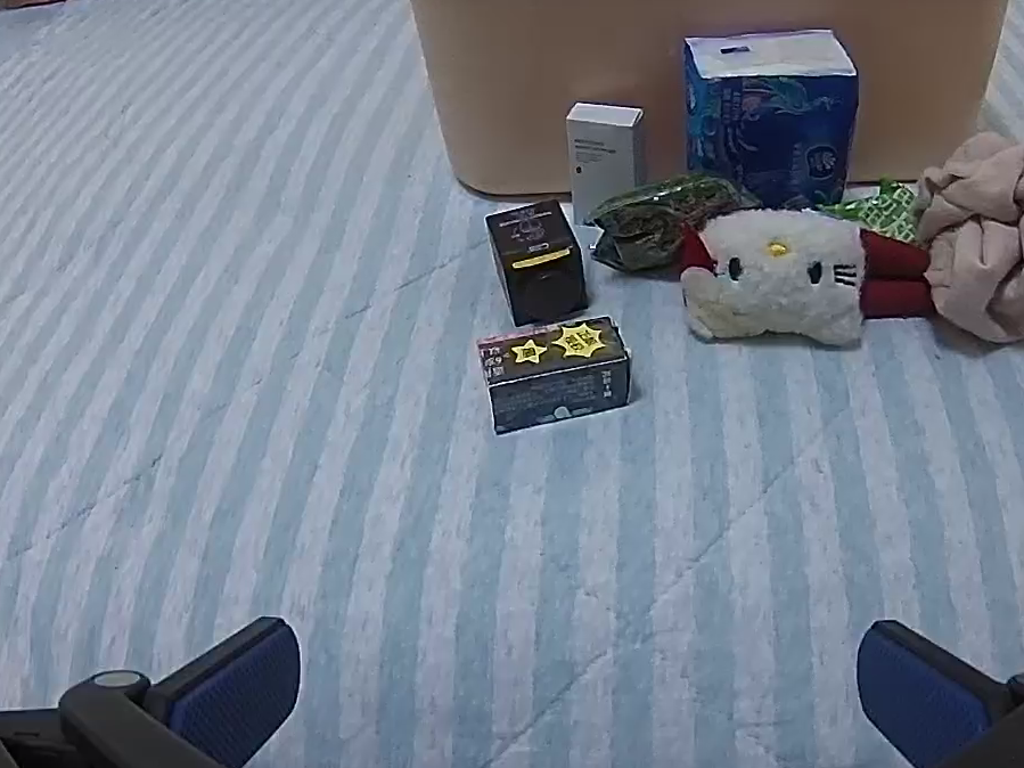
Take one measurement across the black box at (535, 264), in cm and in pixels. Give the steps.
Real size ≈ 3.2 cm
Edge pixels: (501, 274), (580, 252)
Apparent size = sqrt((580 - 501)^2 + (274 - 252)^2) = 82 px
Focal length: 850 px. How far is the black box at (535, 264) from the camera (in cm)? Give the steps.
Depth = focal length * real size / apparent size = 850 * 3.2 / 82 = 33.2 cm
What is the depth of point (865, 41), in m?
0.34
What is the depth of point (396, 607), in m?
0.27
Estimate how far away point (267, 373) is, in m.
0.34
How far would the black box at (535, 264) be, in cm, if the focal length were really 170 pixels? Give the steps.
Depth = focal length * real size / apparent size = 170 * 3.2 / 82 = 6.6 cm
